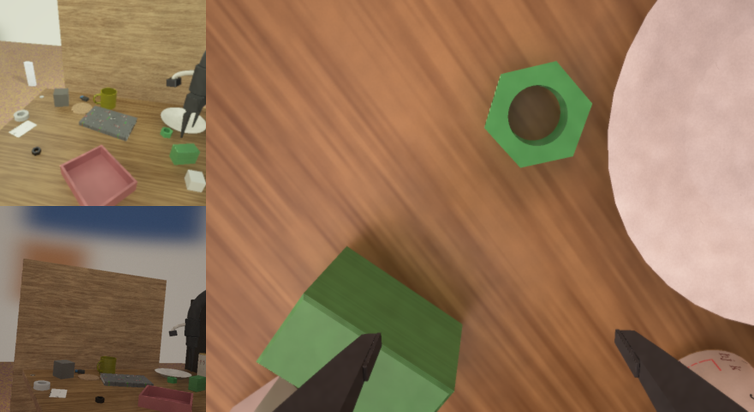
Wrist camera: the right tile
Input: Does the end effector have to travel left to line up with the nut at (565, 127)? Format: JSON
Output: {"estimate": false}
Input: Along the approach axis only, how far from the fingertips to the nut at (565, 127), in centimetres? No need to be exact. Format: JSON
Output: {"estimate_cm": 4}
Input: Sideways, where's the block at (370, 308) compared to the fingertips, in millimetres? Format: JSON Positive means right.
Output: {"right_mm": -52}
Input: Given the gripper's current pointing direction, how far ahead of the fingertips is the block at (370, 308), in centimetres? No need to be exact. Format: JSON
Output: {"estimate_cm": 3}
